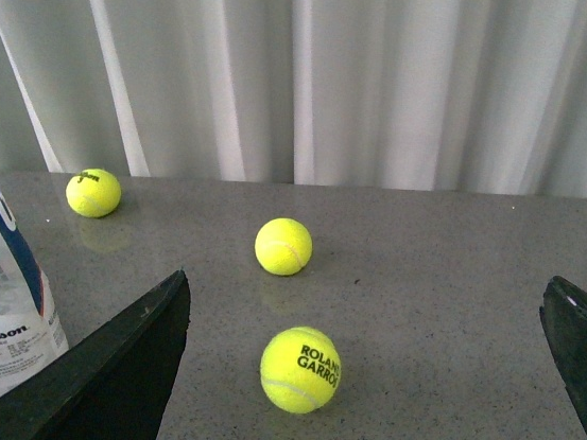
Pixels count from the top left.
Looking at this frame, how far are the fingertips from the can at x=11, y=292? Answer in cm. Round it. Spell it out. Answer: twenty-nine centimetres
